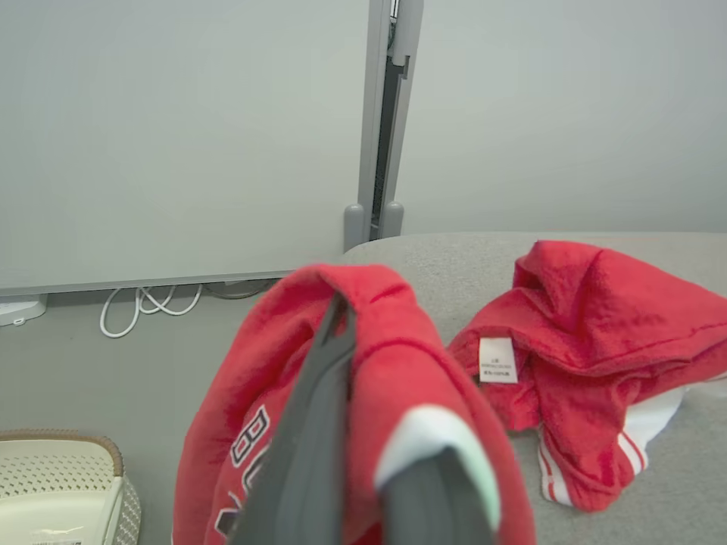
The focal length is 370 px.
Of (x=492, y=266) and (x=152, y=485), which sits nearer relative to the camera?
(x=492, y=266)

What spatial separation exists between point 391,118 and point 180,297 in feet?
1.931

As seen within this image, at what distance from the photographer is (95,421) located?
60.8 cm

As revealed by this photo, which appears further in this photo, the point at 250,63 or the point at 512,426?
the point at 250,63

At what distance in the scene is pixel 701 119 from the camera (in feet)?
2.212

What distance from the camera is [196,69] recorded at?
51.5cm

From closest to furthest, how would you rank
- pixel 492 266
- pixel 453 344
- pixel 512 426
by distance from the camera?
pixel 512 426 → pixel 453 344 → pixel 492 266

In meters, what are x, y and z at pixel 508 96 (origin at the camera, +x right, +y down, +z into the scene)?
(0.240, -0.293, 0.606)

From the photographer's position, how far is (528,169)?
0.707 metres

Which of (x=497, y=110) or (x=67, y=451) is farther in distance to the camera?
(x=497, y=110)

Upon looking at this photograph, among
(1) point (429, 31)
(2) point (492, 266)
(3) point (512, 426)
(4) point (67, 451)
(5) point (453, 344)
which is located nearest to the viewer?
(3) point (512, 426)

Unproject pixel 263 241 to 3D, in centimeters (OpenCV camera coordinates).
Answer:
(-19.8, -6.2, 73.3)

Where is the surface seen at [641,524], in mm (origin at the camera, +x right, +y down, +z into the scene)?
(170, 155, 217)

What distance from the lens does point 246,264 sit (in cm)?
76.6

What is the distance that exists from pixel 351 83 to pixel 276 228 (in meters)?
0.298

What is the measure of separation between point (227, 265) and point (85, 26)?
434 millimetres

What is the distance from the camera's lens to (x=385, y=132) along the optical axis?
2.062ft

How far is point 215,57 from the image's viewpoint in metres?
0.510

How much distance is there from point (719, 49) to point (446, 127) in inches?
19.00

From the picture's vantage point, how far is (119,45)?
18.89 inches

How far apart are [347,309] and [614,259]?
0.632 ft

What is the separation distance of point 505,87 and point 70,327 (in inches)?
37.06

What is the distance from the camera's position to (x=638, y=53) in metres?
0.577
